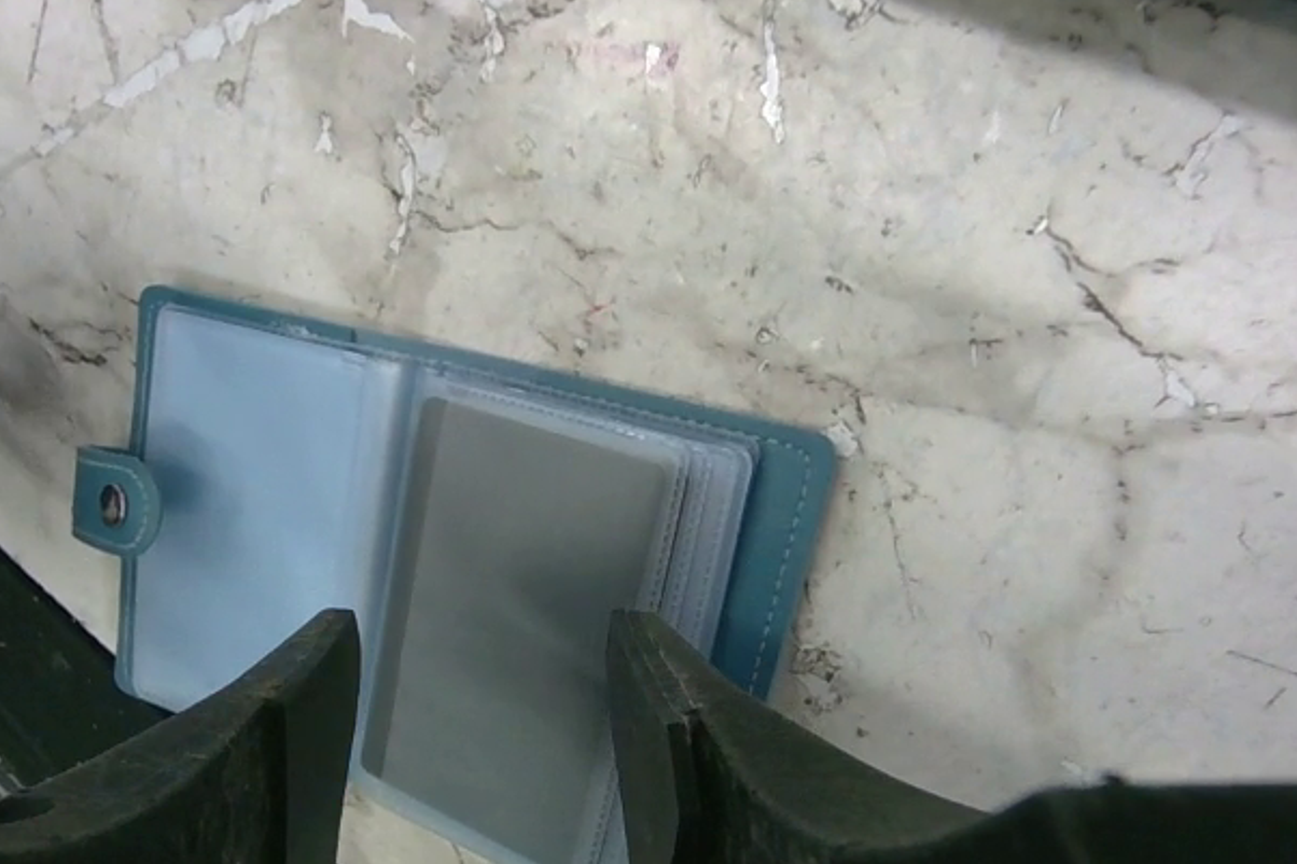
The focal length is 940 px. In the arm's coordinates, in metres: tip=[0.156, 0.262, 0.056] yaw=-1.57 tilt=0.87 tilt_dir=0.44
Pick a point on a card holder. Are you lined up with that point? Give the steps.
Card holder: pixel (462, 494)
Spot straight below the gripper: (569, 591)
Offset right in the image ≈ -0.022 m
Offset up in the image ≈ 0.017 m
Image right, in the arm's axes = (cos(yaw), sin(yaw)) = (cos(-1.57), sin(-1.57)) = (0.001, -1.000)
Image up, in the arm's axes = (-sin(yaw), cos(yaw)) = (1.000, 0.001)
Move = offset right × image right + offset up × image up = -0.022 × (0.001, -1.000) + 0.017 × (1.000, 0.001) = (0.017, 0.022) m
Goal = tip + move = (0.156, 0.262) + (0.017, 0.022) = (0.173, 0.284) m
Length of the move = √(0.017² + 0.022²) = 0.028 m
Lined up (within 0.02 m)? 0.028 ≥ 0.02, so no
